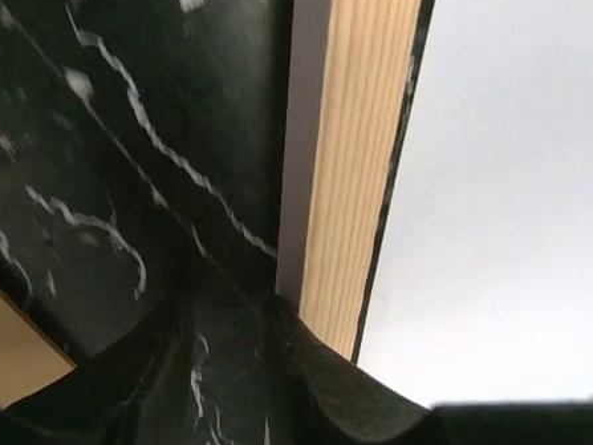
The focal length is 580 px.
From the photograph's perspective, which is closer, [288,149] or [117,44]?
[117,44]

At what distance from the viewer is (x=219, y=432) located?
189 millimetres

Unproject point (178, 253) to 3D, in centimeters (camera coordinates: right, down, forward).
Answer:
(-2.9, 0.7, 13.7)

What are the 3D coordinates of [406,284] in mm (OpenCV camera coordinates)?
(29, 17, 157)

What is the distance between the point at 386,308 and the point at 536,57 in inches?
2.85

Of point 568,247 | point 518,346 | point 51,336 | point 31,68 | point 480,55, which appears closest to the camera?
point 31,68

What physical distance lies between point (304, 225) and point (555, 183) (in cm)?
6.5

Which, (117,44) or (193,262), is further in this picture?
(193,262)

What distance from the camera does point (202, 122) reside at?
117mm

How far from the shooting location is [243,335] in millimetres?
161

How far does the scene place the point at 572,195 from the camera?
15.2 cm

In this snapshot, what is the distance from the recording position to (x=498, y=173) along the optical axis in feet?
0.466

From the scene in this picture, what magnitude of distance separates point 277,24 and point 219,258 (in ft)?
0.191

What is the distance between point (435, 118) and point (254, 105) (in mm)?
40

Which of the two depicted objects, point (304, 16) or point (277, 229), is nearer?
point (304, 16)

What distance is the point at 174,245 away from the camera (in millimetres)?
135

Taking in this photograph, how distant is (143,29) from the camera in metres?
0.102

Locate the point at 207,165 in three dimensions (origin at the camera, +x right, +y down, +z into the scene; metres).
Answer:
(-0.020, -0.012, 0.124)

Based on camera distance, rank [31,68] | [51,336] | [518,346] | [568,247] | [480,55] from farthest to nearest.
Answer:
[518,346], [568,247], [51,336], [480,55], [31,68]

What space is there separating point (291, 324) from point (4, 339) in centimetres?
7.4

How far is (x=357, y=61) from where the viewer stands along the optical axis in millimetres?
112

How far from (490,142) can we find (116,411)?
0.336 ft

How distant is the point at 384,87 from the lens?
0.118m
